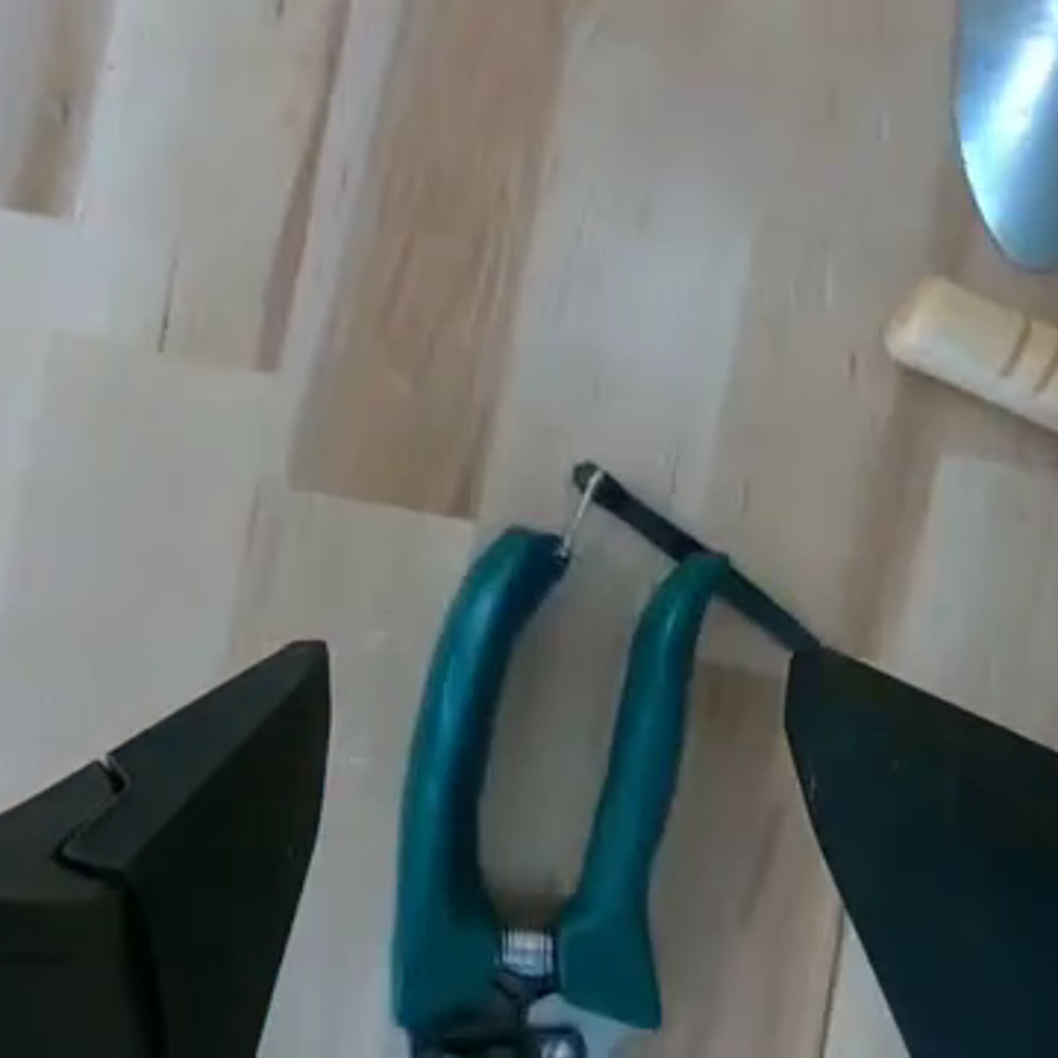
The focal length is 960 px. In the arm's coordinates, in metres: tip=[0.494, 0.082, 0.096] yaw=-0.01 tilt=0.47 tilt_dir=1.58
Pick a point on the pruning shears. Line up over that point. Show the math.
Pruning shears: pixel (633, 774)
Spot straight below the gripper: (531, 681)
Error right in the picture ≈ 0.018 m
Error up in the picture ≈ -0.017 m
Picture right, in the arm's axes = (cos(yaw), sin(yaw)) = (cos(-0.01), sin(-0.01)) = (1.000, -0.010)
Picture up, in the arm's axes = (-sin(yaw), cos(yaw)) = (0.010, 1.000)
Move = error right · picture right + error up · picture up = 0.018 · (1.000, -0.010) + (-0.017) · (0.010, 1.000) = (0.018, -0.017) m
Goal = tip + move = (0.494, 0.082) + (0.018, -0.017) = (0.512, 0.065) m
Distance to move = √(0.018² + (-0.017)²) = 0.025 m
Lined up before moving (within 0.02 m)? 0.025 ≥ 0.02, so no
